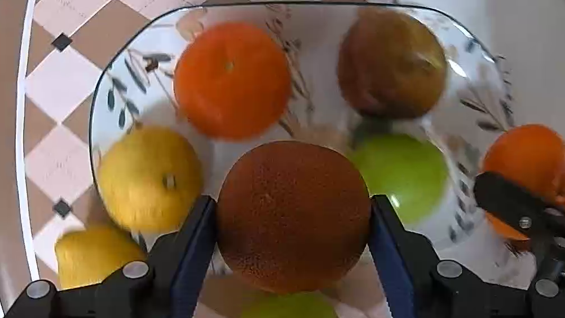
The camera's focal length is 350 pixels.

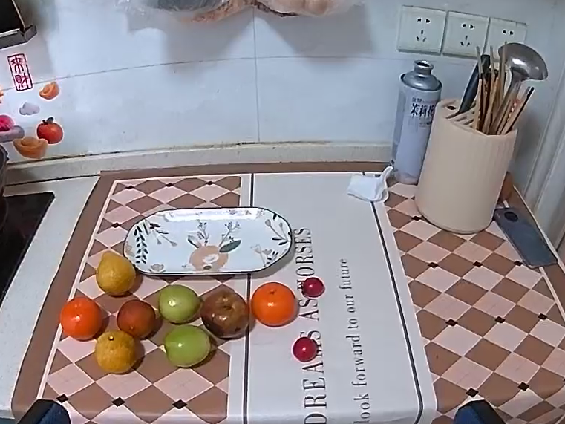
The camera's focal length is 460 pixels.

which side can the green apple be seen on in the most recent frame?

left

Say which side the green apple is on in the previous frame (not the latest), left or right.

right

